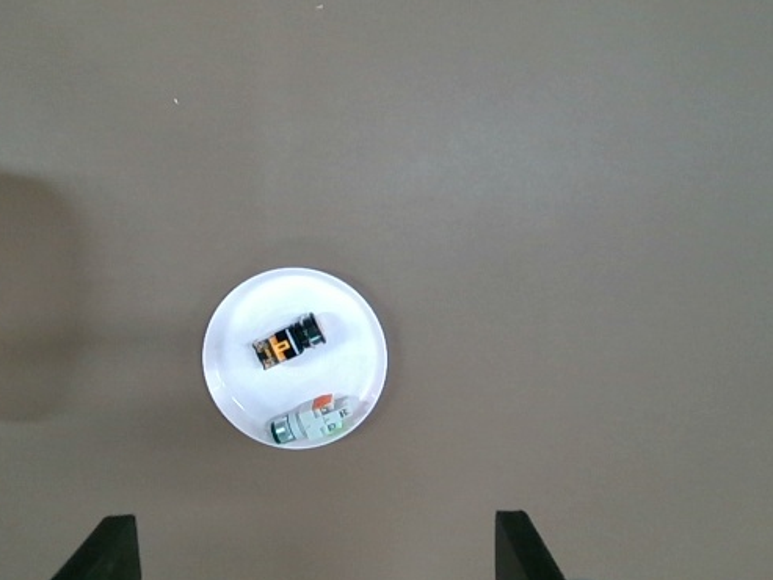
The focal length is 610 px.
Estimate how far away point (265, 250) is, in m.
0.612
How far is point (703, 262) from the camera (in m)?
0.605
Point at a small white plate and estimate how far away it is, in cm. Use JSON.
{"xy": [250, 394], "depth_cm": 61.8}
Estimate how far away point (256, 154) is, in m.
0.601
